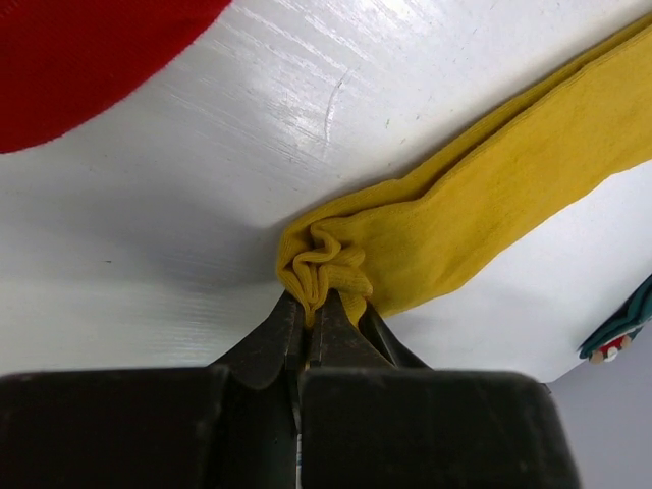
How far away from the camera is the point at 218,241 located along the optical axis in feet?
0.416

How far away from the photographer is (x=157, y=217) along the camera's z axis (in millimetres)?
111

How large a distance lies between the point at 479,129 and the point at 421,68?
34mm

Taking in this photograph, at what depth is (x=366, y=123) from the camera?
0.117 m

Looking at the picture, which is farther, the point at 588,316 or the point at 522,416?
the point at 588,316

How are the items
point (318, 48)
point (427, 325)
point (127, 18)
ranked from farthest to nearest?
point (427, 325)
point (318, 48)
point (127, 18)

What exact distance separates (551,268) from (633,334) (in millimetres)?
348

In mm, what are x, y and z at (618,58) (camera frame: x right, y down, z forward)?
(97, -64, 133)

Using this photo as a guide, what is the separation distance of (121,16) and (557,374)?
708mm

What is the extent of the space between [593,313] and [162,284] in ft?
1.428

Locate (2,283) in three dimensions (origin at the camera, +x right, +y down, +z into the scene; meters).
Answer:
(-0.088, 0.009, 0.106)

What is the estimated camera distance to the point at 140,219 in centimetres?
10.9

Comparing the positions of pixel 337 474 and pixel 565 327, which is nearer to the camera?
pixel 337 474

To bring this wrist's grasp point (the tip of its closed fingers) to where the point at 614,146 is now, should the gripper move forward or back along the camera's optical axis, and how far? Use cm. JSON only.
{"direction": "forward", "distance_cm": 2.2}

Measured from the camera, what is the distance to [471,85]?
0.121 meters

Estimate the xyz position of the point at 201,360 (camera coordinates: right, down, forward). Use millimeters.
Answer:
(-55, 48, 172)

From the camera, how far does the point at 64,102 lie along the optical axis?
72mm

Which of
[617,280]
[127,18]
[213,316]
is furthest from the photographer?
[617,280]

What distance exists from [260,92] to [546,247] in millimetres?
205

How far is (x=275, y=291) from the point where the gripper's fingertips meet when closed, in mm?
18

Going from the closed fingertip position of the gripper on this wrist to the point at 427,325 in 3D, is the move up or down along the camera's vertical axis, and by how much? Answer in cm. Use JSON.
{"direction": "down", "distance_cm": 3.1}

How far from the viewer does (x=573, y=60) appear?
0.427 feet

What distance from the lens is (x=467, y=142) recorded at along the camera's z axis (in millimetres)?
134

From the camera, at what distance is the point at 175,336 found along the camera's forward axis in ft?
0.504

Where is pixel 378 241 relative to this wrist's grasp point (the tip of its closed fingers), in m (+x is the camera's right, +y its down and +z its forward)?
(0.024, -0.019, 0.000)

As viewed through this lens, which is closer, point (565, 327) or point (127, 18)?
point (127, 18)
